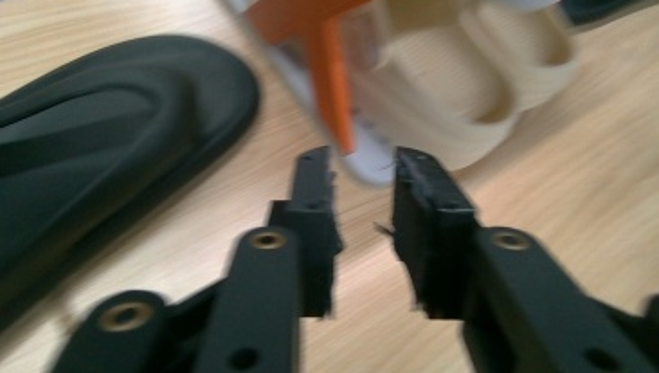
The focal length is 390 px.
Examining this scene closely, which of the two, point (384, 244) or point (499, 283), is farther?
point (384, 244)

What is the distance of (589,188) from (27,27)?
1.469 feet

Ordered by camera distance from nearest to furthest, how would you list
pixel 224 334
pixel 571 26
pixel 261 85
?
pixel 224 334
pixel 261 85
pixel 571 26

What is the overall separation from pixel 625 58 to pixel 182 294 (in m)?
0.477

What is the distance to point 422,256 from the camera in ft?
0.275

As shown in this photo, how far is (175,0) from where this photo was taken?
0.311 m

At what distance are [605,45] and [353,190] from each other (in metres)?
0.341

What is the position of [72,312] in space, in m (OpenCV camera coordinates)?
(-0.137, 0.067, 0.207)

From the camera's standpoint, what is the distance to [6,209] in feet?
0.642

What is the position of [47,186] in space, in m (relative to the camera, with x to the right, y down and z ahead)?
(-0.150, 0.000, 0.205)

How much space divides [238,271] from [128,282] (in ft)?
0.613

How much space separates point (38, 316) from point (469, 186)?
28.2cm

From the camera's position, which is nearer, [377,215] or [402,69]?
[402,69]

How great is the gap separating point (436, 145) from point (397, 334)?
120 mm

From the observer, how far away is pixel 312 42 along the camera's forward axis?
0.238 m

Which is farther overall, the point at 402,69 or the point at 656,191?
the point at 656,191

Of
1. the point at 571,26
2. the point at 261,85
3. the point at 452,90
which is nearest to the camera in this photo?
the point at 452,90

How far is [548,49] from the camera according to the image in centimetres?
30.0

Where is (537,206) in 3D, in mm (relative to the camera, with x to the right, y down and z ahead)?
(160, 15, 303)

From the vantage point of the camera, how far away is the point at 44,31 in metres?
0.273

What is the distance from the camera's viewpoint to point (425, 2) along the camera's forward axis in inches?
11.32

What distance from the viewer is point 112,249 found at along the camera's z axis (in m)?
0.224

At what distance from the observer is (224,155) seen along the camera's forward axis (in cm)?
26.4
